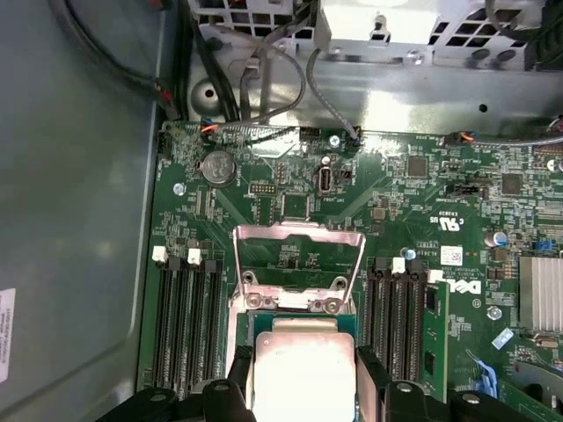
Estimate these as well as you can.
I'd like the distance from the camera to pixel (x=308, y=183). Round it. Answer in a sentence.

Looking through the camera, pixel (x=308, y=183) is about 0.22 metres away.

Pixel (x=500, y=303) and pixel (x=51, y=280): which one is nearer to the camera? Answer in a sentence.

When pixel (x=500, y=303) and pixel (x=51, y=280) are compared by distance to the camera, the closer is pixel (x=51, y=280).

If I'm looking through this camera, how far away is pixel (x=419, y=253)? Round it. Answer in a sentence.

Along the camera's viewing axis, pixel (x=419, y=253) is 0.21 metres out.

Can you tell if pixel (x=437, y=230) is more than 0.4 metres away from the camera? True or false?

False

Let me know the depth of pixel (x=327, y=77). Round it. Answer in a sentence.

From the lens, pixel (x=327, y=77) is about 0.24 metres away.

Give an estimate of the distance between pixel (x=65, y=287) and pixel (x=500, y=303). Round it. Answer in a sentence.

Measured in 3D, the distance from pixel (x=65, y=287) to pixel (x=500, y=303) is 0.23 metres.

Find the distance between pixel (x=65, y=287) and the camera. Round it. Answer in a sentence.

Judging by eye, pixel (x=65, y=287) is 0.14 metres from the camera.

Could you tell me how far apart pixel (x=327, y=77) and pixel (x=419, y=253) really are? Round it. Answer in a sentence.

The 3D distance between pixel (x=327, y=77) and pixel (x=419, y=253) comes to 0.13 metres.

